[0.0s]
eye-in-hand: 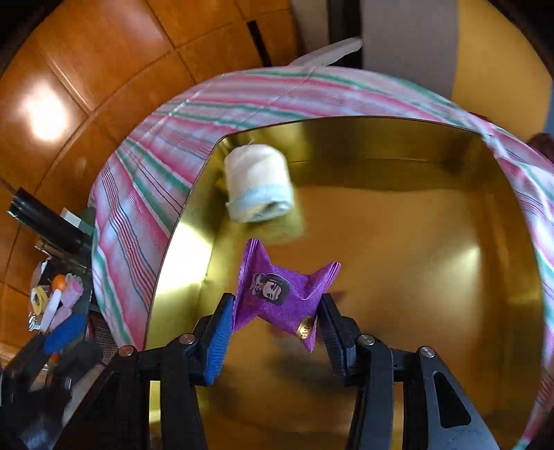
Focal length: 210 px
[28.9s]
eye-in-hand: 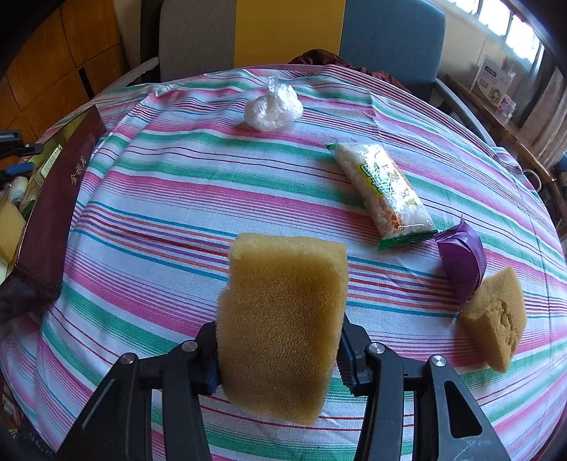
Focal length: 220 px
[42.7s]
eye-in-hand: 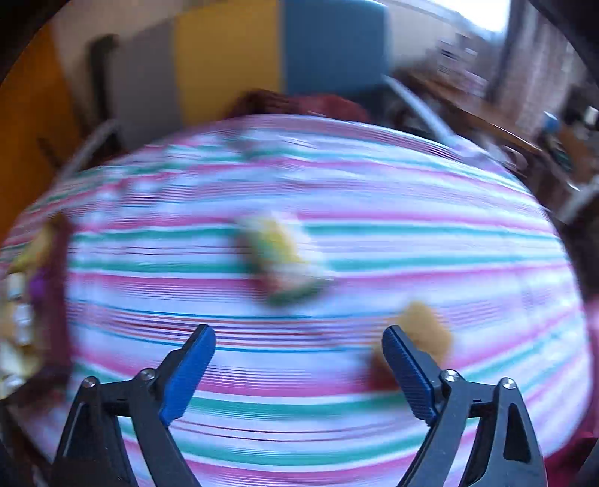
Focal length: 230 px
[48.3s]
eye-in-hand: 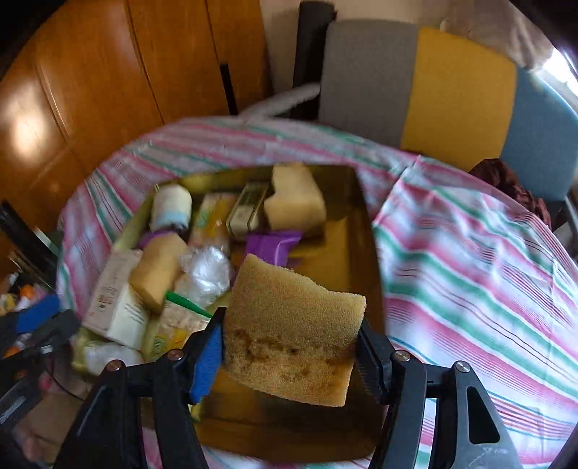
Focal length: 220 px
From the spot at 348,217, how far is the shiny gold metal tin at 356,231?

26 millimetres

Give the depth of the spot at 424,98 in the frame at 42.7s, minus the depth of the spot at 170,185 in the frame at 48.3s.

356 millimetres

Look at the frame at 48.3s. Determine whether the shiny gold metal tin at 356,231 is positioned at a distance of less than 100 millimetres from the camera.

no

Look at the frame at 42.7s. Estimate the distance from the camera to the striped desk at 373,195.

277 millimetres

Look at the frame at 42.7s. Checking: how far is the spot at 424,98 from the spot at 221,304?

967 millimetres

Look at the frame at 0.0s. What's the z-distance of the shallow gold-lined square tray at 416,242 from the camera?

144 millimetres

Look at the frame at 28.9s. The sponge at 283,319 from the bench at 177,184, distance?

150 millimetres

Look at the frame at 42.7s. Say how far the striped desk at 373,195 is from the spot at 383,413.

248 millimetres

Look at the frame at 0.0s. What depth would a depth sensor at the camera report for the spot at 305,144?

194 millimetres

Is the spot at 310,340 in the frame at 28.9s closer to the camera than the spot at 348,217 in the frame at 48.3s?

yes

